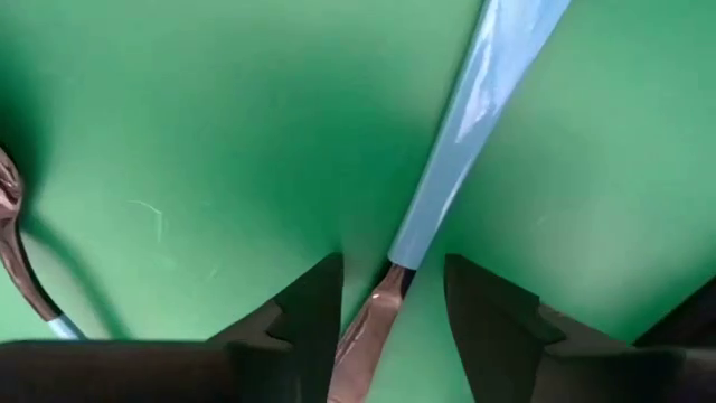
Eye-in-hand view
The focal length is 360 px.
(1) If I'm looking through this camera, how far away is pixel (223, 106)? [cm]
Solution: 9.3cm.
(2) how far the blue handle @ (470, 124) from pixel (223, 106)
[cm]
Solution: 6.4cm.
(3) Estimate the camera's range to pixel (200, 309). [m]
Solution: 0.113m.
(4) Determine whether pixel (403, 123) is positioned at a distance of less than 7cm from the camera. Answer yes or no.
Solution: No.
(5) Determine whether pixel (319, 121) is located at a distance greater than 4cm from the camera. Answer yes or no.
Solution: Yes.
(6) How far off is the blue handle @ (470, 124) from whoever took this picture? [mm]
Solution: 94mm.
